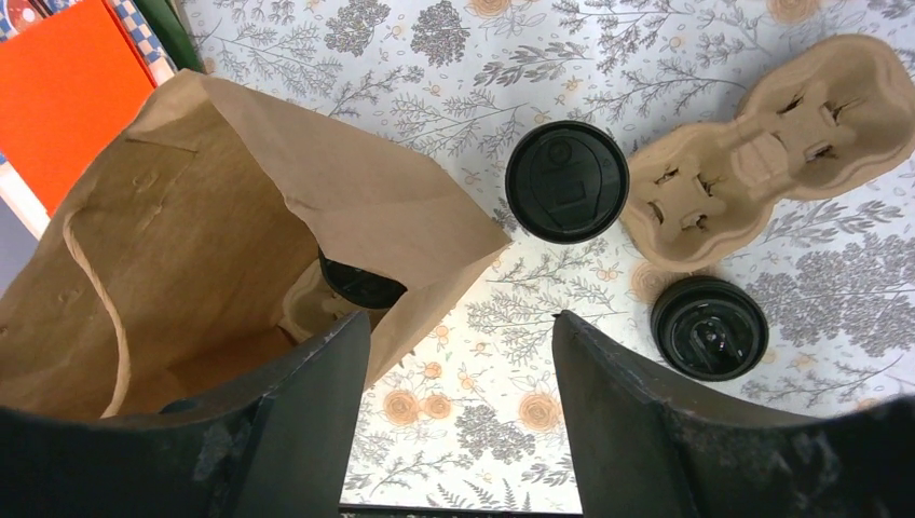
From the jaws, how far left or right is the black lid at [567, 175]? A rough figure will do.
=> Right: 7 cm.
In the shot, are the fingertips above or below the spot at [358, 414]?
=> Above.
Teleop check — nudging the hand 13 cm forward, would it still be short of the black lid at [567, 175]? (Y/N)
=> Y.
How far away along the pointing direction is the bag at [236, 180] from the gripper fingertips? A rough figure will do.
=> 14 cm.
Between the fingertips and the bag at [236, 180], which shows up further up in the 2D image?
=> The bag at [236, 180].
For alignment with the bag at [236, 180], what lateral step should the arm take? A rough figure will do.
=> Left: 14 cm.
